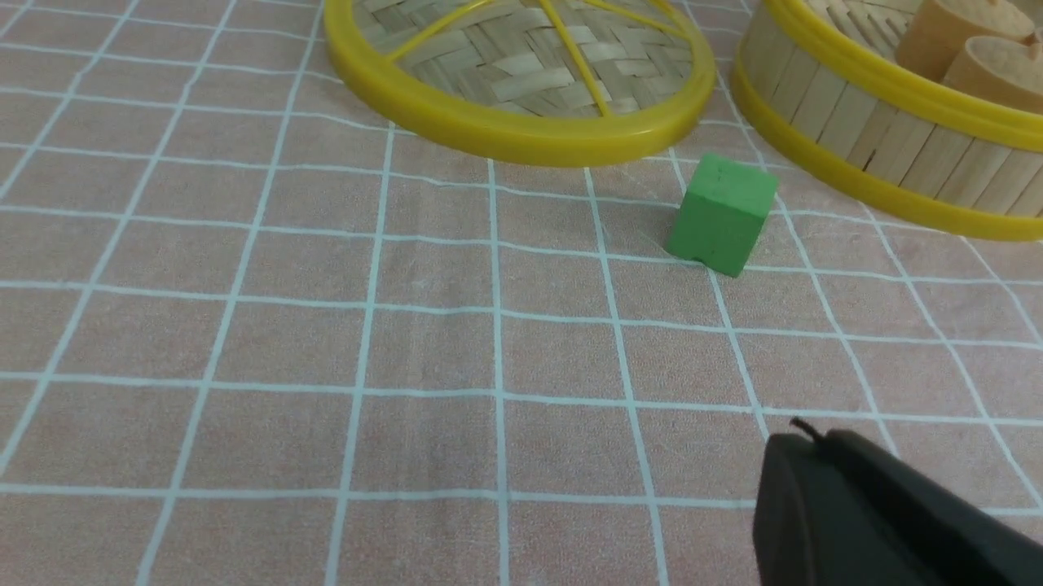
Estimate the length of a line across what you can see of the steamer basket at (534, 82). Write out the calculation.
Actual span ≈ 20.0 cm
Edges: (346, 83), (713, 83)
Apparent span = 713 - 346 = 367 px
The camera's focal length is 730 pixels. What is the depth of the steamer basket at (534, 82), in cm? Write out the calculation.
Depth = focal length × actual span / apparent span = 730 × 20.0 / 367 = 39.8 cm
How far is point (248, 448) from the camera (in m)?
0.227
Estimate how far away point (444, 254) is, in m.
0.303
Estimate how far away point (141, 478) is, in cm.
21.5
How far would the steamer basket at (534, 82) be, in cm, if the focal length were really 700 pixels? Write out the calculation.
Depth = focal length × actual span / apparent span = 700 × 20.0 / 367 = 38.1 cm
